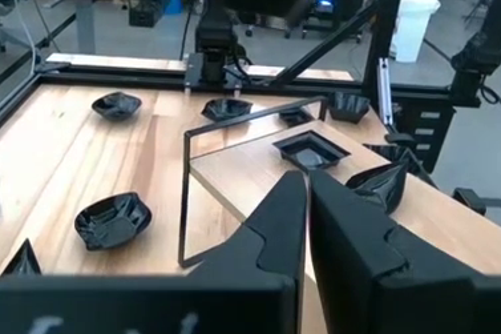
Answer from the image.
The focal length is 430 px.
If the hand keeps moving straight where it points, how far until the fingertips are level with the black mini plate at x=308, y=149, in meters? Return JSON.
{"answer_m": 0.340}
